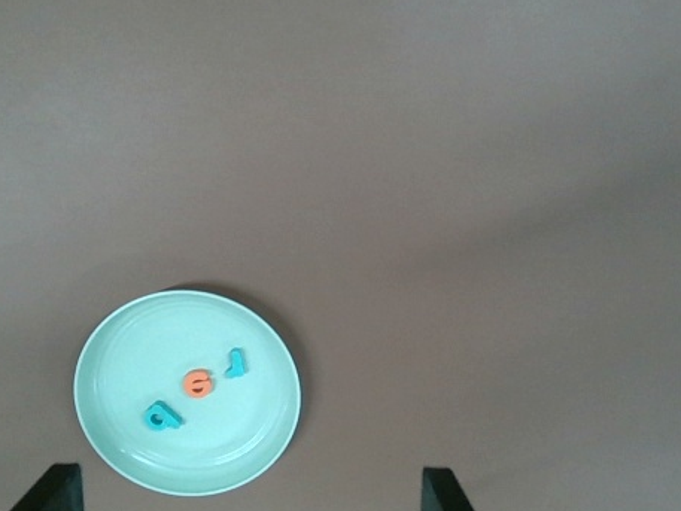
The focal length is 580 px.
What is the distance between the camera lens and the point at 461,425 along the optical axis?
548 mm

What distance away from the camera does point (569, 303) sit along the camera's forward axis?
0.528 meters

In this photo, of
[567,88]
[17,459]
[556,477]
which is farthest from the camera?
[556,477]

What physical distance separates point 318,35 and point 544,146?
208 mm

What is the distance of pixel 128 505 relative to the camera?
542 mm

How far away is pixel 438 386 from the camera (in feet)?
1.763

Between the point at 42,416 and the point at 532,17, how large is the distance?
1.799 ft

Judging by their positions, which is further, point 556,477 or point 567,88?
point 556,477

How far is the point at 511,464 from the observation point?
563 millimetres

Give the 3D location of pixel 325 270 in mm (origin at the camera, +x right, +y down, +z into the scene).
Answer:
(-14, 13, 503)

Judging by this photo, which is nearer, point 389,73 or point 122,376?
point 389,73

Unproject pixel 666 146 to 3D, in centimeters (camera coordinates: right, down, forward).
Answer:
(27.1, -9.0, 50.3)

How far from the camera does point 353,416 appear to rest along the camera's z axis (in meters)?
0.538

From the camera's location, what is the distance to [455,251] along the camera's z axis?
1.668ft

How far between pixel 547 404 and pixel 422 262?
0.186 m

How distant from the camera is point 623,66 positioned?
48.5cm

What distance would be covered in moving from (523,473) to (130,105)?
0.493 m

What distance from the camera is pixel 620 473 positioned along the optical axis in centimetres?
57.4

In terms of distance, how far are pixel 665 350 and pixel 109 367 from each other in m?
0.507

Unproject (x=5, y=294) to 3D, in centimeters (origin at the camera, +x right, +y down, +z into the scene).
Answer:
(-29.5, 3.4, 48.4)

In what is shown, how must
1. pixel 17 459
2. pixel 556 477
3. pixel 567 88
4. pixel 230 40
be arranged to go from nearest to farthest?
pixel 230 40 < pixel 567 88 < pixel 17 459 < pixel 556 477

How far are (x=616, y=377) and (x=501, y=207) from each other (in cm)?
19.9
